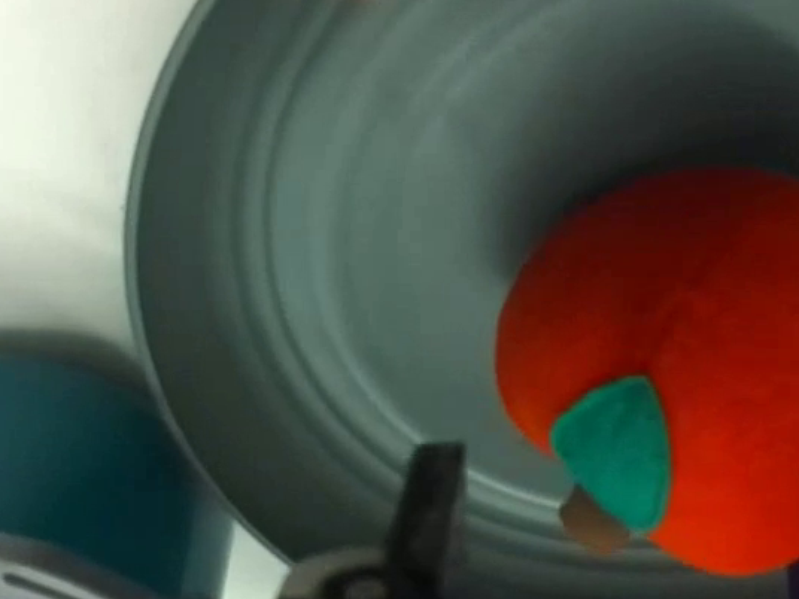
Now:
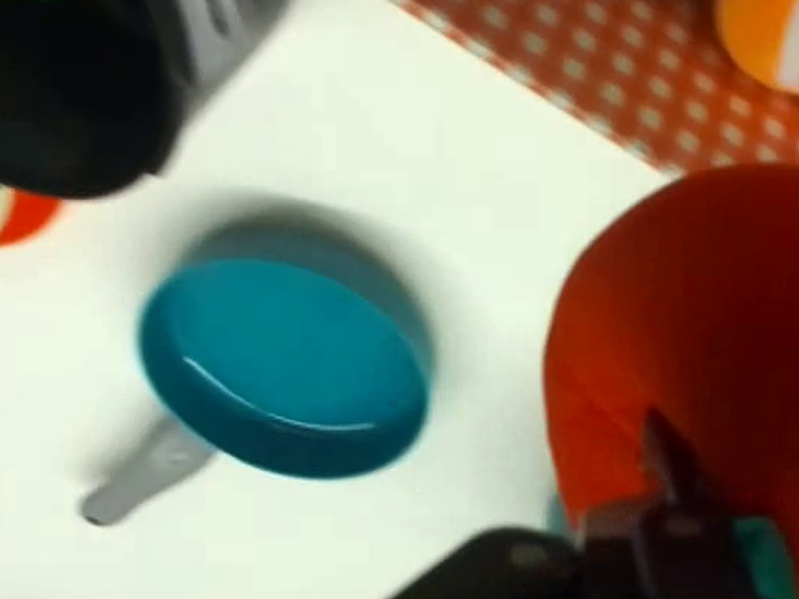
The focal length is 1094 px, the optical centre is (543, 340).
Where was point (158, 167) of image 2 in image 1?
out of view
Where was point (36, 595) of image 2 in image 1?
out of view
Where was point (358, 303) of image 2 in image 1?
out of view
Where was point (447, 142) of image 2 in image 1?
out of view
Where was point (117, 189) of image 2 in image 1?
out of view
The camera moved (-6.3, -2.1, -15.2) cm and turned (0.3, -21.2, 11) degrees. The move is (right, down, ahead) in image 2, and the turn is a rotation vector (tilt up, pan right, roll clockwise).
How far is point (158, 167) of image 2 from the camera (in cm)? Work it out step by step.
In image 1: out of view, so can't triangulate
Estimated depth ≈ 27.6 cm
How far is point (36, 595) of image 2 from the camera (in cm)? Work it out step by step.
In image 1: out of view, so can't triangulate
Estimated depth ≈ 59.1 cm
